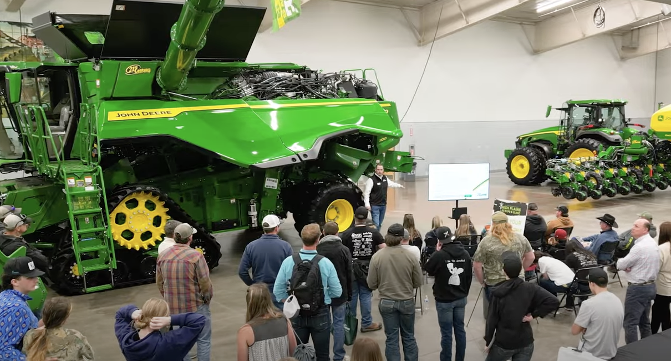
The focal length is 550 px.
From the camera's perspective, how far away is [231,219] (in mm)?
9219

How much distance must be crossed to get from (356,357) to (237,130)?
5.74 metres

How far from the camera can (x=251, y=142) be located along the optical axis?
27.5 ft

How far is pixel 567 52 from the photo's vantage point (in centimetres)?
2516

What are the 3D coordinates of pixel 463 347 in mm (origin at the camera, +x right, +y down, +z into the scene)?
(1176, 1527, 5062)

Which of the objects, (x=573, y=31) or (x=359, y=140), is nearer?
(x=359, y=140)

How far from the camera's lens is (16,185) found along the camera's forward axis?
778 centimetres

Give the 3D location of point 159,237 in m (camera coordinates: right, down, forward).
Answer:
(-2.51, 0.82, 7.89)

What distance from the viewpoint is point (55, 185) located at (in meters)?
7.70

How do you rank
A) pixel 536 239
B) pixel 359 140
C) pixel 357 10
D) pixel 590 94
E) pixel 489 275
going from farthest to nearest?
pixel 590 94
pixel 357 10
pixel 359 140
pixel 536 239
pixel 489 275

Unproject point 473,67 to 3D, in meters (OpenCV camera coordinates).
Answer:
(5.52, -4.52, 22.14)

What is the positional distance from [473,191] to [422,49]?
42.1ft

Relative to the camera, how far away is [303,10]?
18.0 metres

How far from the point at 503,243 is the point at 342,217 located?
15.3ft

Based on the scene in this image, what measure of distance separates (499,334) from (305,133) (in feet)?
17.6

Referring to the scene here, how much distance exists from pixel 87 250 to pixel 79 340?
3932mm

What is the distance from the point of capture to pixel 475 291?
7.46 metres

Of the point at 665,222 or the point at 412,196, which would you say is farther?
the point at 412,196

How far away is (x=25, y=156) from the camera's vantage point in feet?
26.6

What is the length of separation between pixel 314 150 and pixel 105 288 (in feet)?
11.7

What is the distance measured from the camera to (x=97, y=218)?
7.18 meters

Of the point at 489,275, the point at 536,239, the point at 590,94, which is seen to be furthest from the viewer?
the point at 590,94

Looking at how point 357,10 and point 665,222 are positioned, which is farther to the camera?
point 357,10
